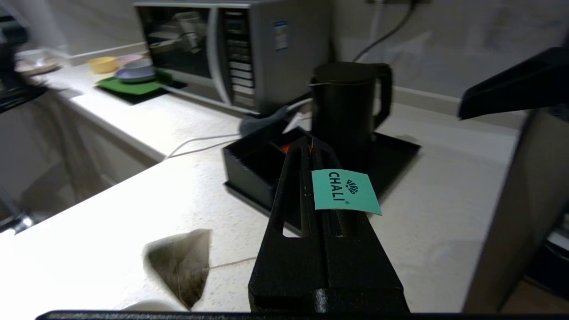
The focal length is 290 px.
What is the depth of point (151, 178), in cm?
57.7
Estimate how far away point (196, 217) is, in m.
0.485
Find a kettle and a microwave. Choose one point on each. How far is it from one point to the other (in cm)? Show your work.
Kettle: at (346, 122), depth: about 52.1 cm
Microwave: at (238, 50), depth: about 65.7 cm
Offset in the image plane: about 28.7 cm
Depth offset = 65.7 - 52.1 = 13.6 cm
Straight-line distance = sqrt(offset in the image plane^2 + depth offset^2) = sqrt(28.7^2 + 13.6^2) = 31.8 cm
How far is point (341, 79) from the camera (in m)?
0.490
